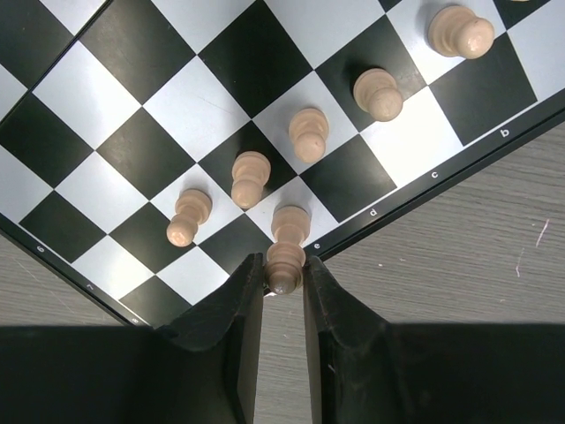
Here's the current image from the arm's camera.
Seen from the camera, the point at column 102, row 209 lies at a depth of 0.182m.
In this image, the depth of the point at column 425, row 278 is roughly 0.216m.
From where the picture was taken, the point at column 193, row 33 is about 0.141m away.
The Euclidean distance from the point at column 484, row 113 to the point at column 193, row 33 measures 0.116m.
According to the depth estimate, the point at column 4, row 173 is 0.175m from the camera.
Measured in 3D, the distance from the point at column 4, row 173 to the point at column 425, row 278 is 0.219m.
